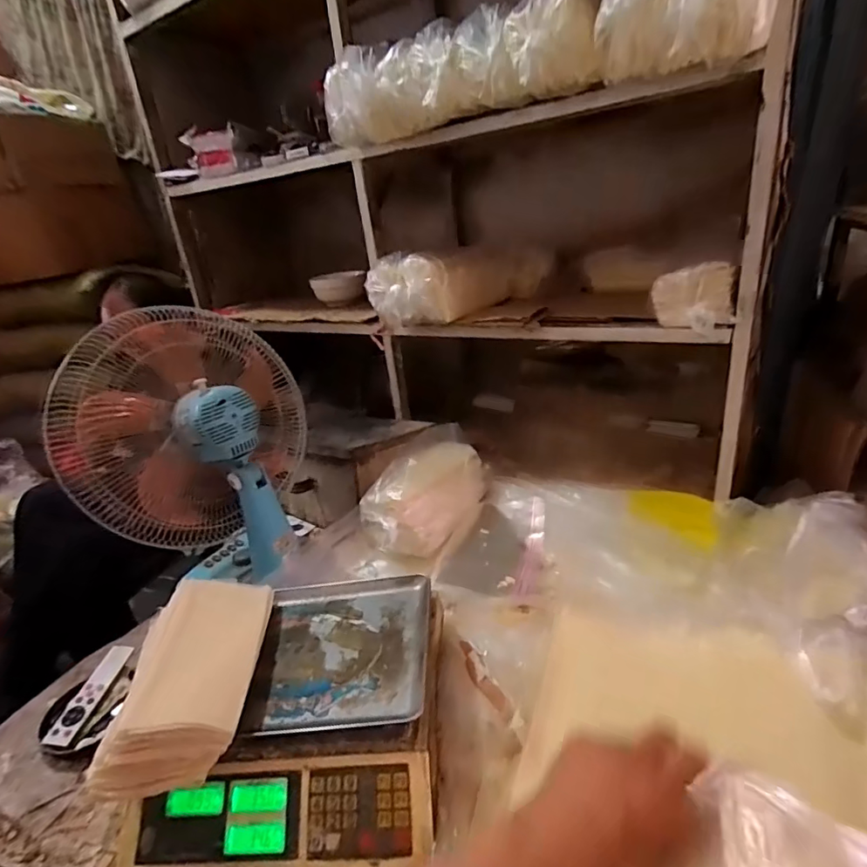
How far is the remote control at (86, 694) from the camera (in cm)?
74.5
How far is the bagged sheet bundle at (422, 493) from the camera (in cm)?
101.6
